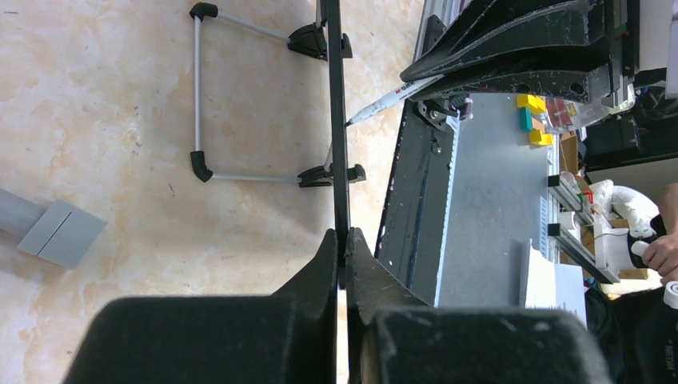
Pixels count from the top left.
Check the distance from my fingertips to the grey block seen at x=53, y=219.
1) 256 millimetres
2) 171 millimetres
2)
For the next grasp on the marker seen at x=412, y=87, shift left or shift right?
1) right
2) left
1)
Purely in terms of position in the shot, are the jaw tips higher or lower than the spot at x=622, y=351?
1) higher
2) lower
1)
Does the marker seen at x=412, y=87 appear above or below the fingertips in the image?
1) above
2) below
1)
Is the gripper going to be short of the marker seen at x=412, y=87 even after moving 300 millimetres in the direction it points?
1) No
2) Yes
1)
